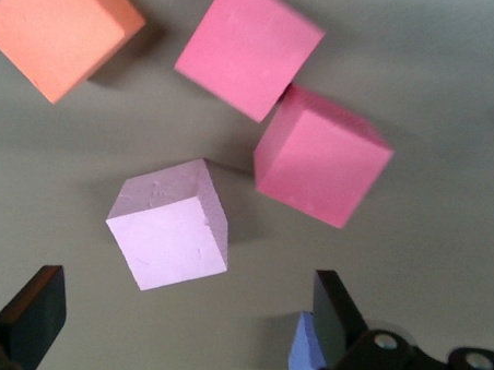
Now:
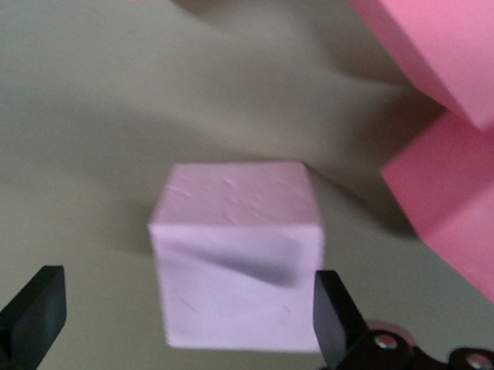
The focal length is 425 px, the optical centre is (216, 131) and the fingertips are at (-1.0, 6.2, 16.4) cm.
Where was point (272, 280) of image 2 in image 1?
[184, 235]
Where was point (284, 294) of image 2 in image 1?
[194, 242]
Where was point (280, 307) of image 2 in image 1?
[195, 250]
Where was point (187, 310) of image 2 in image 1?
[144, 265]
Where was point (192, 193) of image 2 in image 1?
[132, 195]
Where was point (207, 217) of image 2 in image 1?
[137, 208]
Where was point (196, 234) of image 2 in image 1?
[131, 218]
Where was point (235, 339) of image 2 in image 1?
[177, 276]
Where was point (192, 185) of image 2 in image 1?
[133, 190]
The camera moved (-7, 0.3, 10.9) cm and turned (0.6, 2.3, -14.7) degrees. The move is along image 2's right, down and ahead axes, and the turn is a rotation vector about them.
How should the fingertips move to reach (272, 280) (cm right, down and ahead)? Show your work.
Same point in image 1: (184, 235)
Lens distortion: small
Corrected for the turn = (184, 235) rotated by (-0.6, -2.3, 14.7) degrees = (141, 226)
Parallax in x = 141 - 272 = -131 px
Pixels from centre = 141 - 216 = -75 px
Depth = (focal length · move right - pixels from centre · move ahead) / parallax = (425 · (-7) - (-75) · 10.9) / (-131) = (-2975 - (-817.5)) / (-131) = -2157.5 / (-131) = 16.5 cm
Right of the camera = (x - centre x) · depth / focal length = (272 - 216) · 16.5 / 425 = 2.2 cm
Down from the camera = (y - centre y) · depth / focal length = (280 - 131) · 16.5 / 425 = 5.8 cm
From the fingertips = (right, down, depth) - fingertips = (2.2, 5.8, 16.5) - (-1.0, 6.2, 16.4) = (3.2, -0.4, 0.1) cm
Between the fingers? maybe
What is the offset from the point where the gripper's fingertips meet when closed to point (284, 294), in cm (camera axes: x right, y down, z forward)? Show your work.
Same point in image 1: (194, 242)
Lens distortion: small
Corrected for the turn = (194, 242) rotated by (-0.6, -2.3, 14.7) degrees = (149, 236)
Parallax in x = 149 - 284 = -135 px
Pixels from centre = 149 - 216 = -67 px
Depth = (focal length · move right - pixels from centre · move ahead) / parallax = (425 · (-7) - (-67) · 10.9) / (-135) = (-2975 - (-730.3)) / (-135) = -2244.7 / (-135) = 16.6 cm
Right of the camera = (x - centre x) · depth / focal length = (284 - 216) · 16.6 / 425 = 2.7 cm
Down from the camera = (y - centre y) · depth / focal length = (294 - 131) · 16.6 / 425 = 6.4 cm
From the fingertips = (right, down, depth) - fingertips = (2.7, 6.4, 16.6) - (-1.0, 6.2, 16.4) = (3.7, 0.2, 0.2) cm
Between the fingers? maybe
